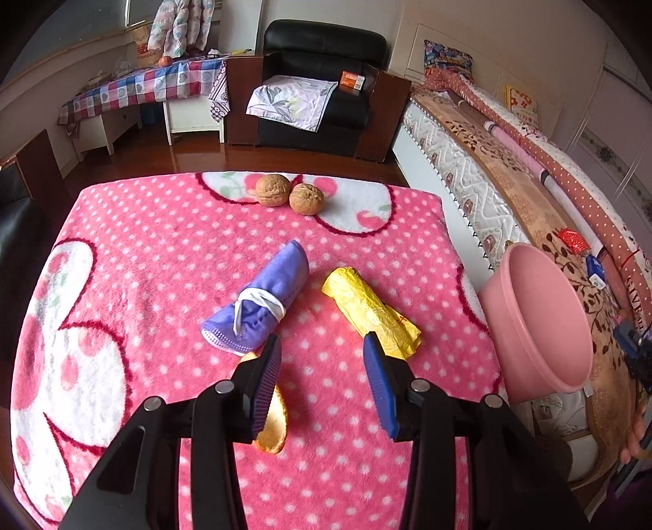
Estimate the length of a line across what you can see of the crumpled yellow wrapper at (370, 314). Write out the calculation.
Physical size: about 9.3 cm
Edge pixels: (328, 275), (413, 354)
Size in the image = sqrt((413 - 328)^2 + (354 - 275)^2) = 116 px
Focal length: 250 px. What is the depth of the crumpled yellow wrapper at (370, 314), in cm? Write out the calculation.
Depth = focal length * physical size / size in the image = 250 * 9.3 / 116 = 20.0 cm
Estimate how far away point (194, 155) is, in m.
1.157
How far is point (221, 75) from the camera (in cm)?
85.0
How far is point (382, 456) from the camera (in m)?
0.145
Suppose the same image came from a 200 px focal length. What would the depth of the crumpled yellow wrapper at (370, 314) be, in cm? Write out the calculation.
Depth = focal length * physical size / size in the image = 200 * 9.3 / 116 = 16.0 cm
